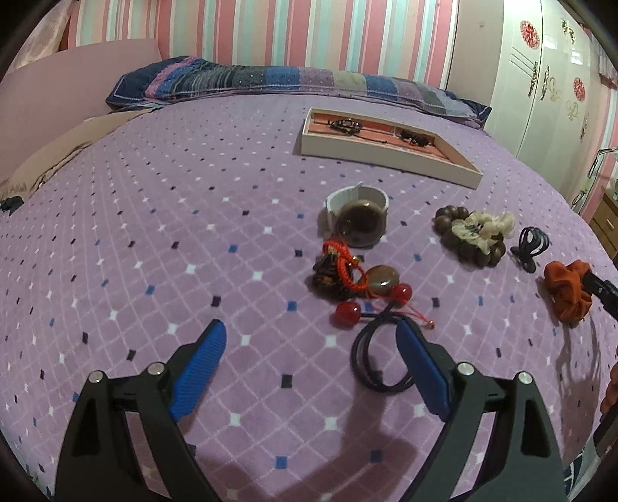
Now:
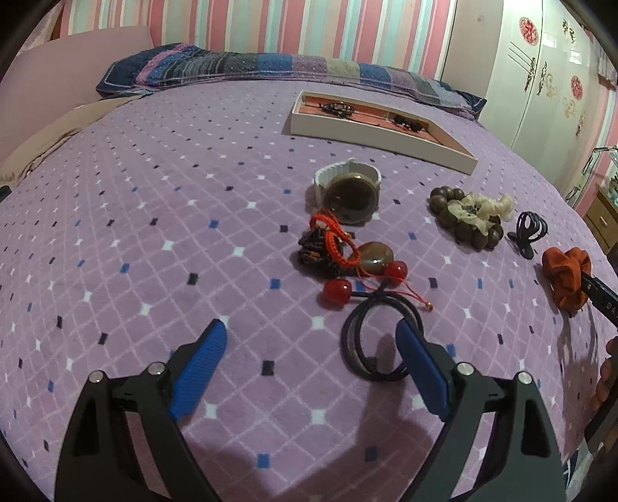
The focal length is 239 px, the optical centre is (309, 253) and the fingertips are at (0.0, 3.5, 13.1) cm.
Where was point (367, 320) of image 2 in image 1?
[375, 338]
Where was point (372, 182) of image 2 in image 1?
[379, 208]
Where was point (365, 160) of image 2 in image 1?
[373, 182]
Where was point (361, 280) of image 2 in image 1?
[369, 301]
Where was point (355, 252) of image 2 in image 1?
[364, 276]
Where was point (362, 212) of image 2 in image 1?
[370, 235]
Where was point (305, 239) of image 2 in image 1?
[319, 266]
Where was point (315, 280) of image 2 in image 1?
[328, 303]
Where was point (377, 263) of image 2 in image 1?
[384, 285]
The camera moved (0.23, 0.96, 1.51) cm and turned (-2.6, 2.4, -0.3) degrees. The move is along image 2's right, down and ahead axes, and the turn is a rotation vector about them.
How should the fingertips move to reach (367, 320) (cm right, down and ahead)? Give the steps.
Same point in image 1: (375, 338)
Lens distortion: small
Corrected for the turn = (375, 338) rotated by (2.6, -2.4, 0.3) degrees = (363, 325)
Disparity in y = 325 - 320 = 5 px, too small to triangulate
Depth: about 12.7 cm
Right of the camera: about 3.3 cm
Down from the camera: about 3.8 cm
Offset = (right, down, depth) - fingertips = (3.3, 3.8, 12.7) - (0.0, 3.5, 13.1) = (3.3, 0.3, -0.4) cm
Would closing now pinch that exact spot? maybe
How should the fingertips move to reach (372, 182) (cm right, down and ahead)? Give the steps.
Same point in image 1: (379, 208)
Lens distortion: too large to triangulate
Depth: about 17.0 cm
Right of the camera: about 4.7 cm
Down from the camera: about -5.3 cm
Offset = (right, down, depth) - fingertips = (4.7, -5.3, 17.0) - (0.0, 3.5, 13.1) = (4.7, -8.8, 3.9) cm
Would closing now pinch that exact spot? no
